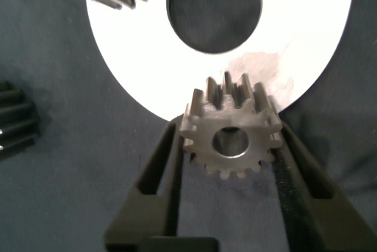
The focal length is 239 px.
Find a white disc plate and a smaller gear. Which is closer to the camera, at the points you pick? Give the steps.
White disc plate: pixel (132, 74), depth ≈ 14.0 cm
Smaller gear: pixel (228, 140), depth ≈ 11.0 cm
Compare the depths: 11.0 < 14.0
Closer: smaller gear
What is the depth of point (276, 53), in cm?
13.3
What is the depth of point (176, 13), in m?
0.133
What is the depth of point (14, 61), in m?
0.147
